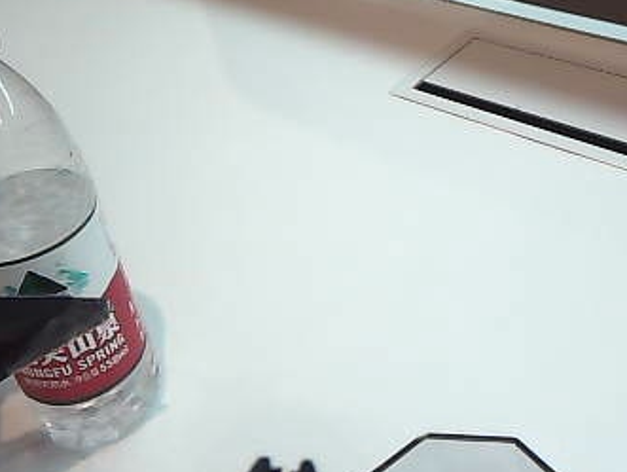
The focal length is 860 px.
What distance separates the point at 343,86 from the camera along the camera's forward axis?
697mm

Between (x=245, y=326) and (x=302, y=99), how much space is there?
24.8 cm

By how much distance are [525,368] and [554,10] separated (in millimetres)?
378

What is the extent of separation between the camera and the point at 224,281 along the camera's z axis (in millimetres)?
537

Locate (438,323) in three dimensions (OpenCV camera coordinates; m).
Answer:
(0.070, 0.049, 0.487)

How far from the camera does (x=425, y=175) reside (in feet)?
1.939

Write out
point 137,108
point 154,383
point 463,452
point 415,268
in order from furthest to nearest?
point 137,108
point 415,268
point 154,383
point 463,452

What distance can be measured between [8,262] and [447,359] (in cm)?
22.8

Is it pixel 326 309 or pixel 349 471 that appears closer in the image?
pixel 349 471

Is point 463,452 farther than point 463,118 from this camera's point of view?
No

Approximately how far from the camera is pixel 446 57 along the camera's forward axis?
711mm

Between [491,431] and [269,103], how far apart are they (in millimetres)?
353

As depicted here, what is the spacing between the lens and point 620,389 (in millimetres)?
436

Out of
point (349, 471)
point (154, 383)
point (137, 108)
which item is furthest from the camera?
point (137, 108)

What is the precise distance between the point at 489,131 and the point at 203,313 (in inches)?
9.86

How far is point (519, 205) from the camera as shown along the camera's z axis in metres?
0.555

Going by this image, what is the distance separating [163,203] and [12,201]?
25.1 centimetres

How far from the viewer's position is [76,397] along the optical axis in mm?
425

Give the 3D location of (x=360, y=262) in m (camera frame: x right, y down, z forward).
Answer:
(0.029, 0.016, 0.534)

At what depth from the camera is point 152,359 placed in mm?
468

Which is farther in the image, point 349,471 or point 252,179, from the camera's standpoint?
point 252,179

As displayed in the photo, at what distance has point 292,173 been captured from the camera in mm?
613

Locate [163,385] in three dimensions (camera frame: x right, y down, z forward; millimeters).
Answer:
(-80, 80, 480)
